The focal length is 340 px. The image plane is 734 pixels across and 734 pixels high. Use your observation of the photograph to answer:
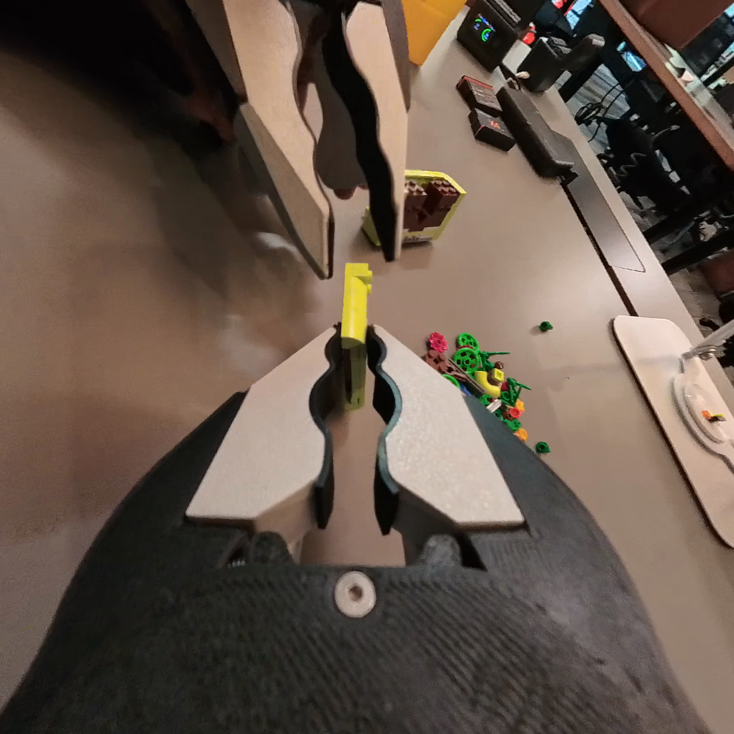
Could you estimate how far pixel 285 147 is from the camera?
0.120m

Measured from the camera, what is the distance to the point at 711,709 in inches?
8.87

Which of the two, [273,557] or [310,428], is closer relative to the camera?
[273,557]

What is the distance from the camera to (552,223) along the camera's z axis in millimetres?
397

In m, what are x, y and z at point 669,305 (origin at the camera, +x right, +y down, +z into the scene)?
(0.402, -0.082, 0.467)

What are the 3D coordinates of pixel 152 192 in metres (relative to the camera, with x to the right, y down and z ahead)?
(-0.116, -0.094, 0.178)

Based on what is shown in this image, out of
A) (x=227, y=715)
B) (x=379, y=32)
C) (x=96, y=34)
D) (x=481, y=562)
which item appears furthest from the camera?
(x=96, y=34)

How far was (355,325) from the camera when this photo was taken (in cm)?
12.9

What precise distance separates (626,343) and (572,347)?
92 millimetres

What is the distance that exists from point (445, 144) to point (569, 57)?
0.351 metres

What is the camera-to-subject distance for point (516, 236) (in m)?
0.346

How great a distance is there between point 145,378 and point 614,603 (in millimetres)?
164

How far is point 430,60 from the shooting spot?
1.361ft

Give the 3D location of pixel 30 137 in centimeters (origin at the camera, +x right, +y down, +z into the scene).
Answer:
(-16.4, -11.1, 15.8)

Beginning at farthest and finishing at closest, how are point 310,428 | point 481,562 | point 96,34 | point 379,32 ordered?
point 96,34 → point 379,32 → point 310,428 → point 481,562

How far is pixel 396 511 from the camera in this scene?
0.074 metres

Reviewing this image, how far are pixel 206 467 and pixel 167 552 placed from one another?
18 mm

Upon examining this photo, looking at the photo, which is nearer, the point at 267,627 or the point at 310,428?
the point at 267,627

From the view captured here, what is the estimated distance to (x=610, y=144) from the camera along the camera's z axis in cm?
177.8

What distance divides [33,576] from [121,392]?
0.213ft

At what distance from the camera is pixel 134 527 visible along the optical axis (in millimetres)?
62

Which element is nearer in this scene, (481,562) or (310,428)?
(481,562)

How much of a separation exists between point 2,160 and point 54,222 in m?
0.038
